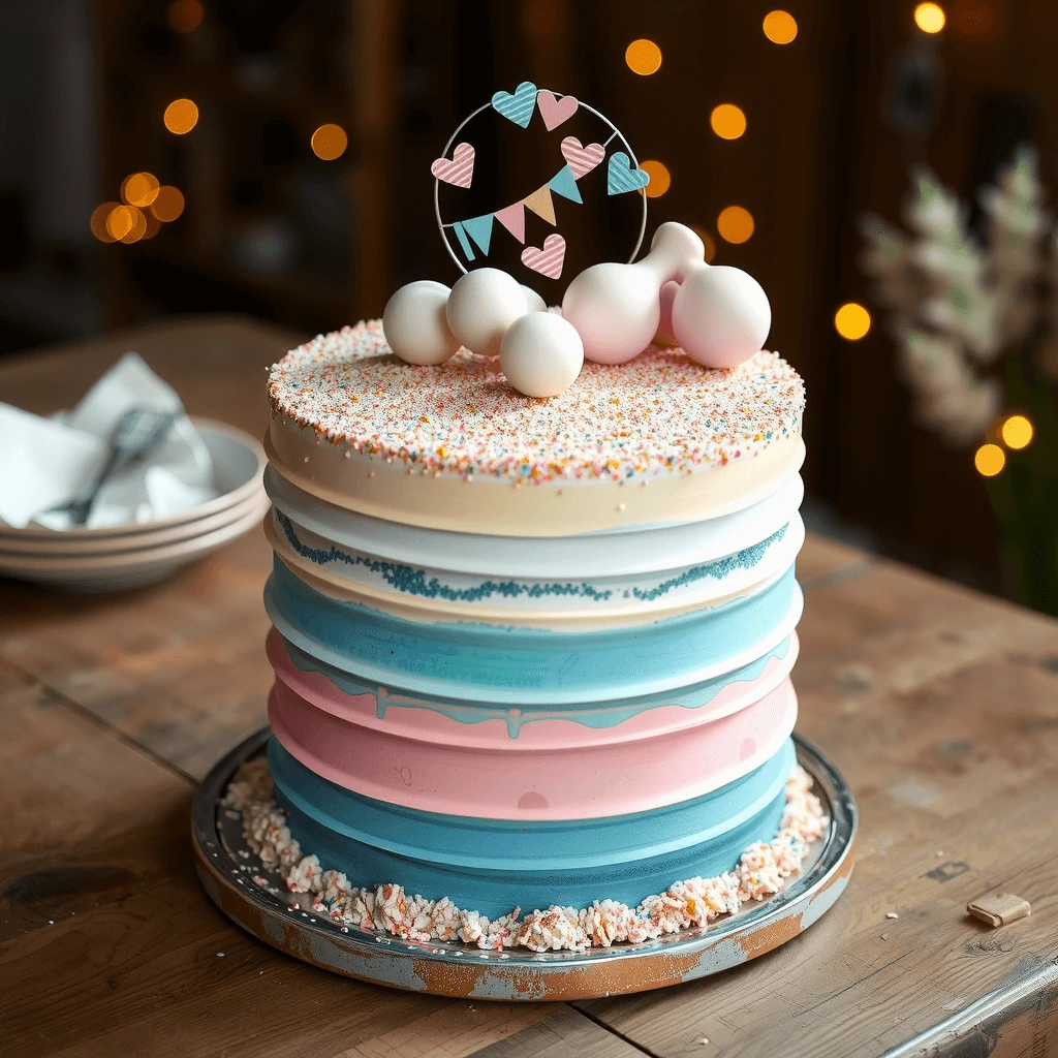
Q1. closest to cam between the circular wire hoop and the silverware? Reply in plain English.
A1. I'd say the circular wire hoop.

Q2. Compute the depth of the spot at (829, 908) in camera coordinates. I need it in centimeters. Reply in plain English.
A2. Roughly 80.6 centimetres from the viewpoint.

Q3. Can you measure the cake @ (532, 647) to the spot at (829, 908)? I need it in centimeters. Reply in plain English.
A3. Estimated: 16.7 centimetres.

Q4. By how much does the camera's distance to the spot at (1017, 296) exceed its distance to the cake @ (532, 647)? I need it in centimeters. Reply in plain English.
A4. Something like 66.4 centimetres.

Q5. Guess how far the spot at (414, 317) is from the lens. I need it in centimeters. Reply in plain English.
A5. Looks like 79.7 centimetres.

Q6. How far would I have to move to get from the circular wire hoop @ (489, 105) to the silverware @ (122, 454) in a straight line? I need it in centimeters. Reply in plain English.
A6. Roughly 36.7 centimetres in a straight line.

Q7. How far into the scene is the metal cake stand @ (515, 965), counting from the camera? I need it in centimeters. Reply in plain English.
A7. 74.1 centimetres, roughly.

Q8. Could you work out the distance between the spot at (414, 317) and the metal cake stand @ (515, 965)? I need it in centimeters. Reply in plain English.
A8. About 23.5 centimetres apart.

